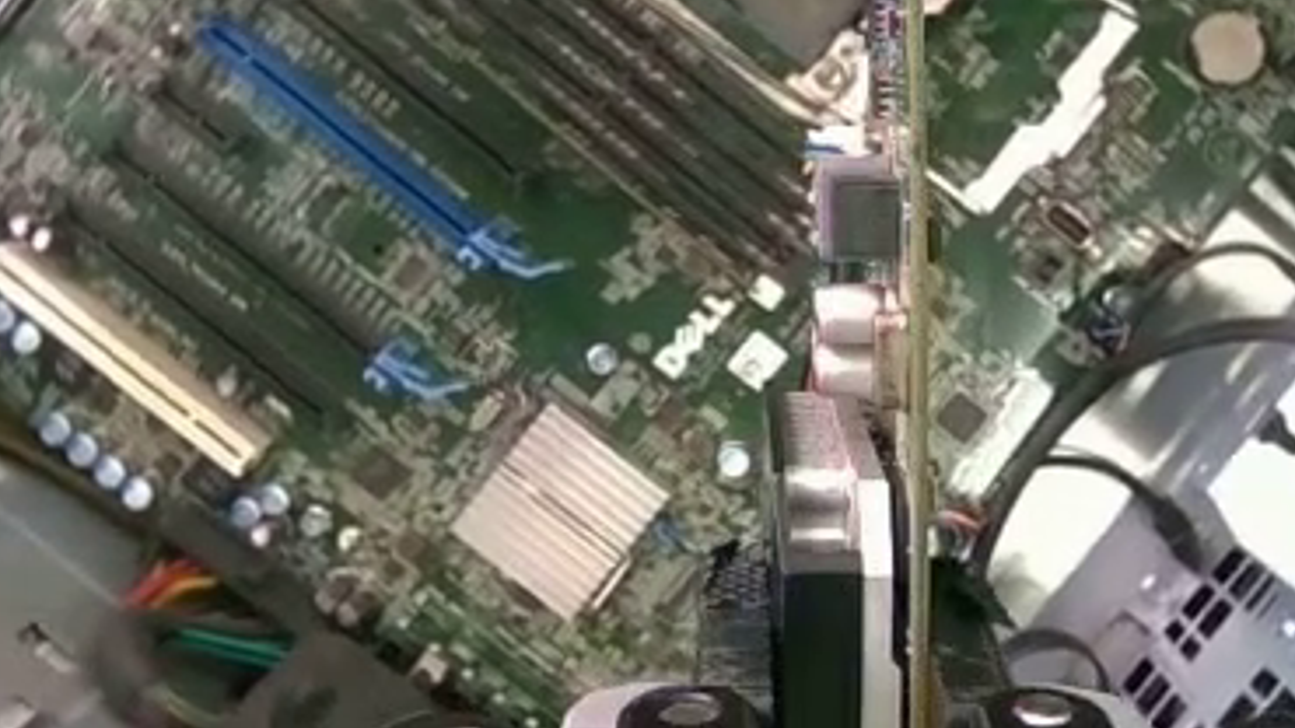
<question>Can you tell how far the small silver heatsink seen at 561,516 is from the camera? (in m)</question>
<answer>0.364 m</answer>
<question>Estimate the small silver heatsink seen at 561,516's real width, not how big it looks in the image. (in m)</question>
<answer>0.043 m</answer>
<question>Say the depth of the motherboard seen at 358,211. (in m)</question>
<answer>0.368 m</answer>
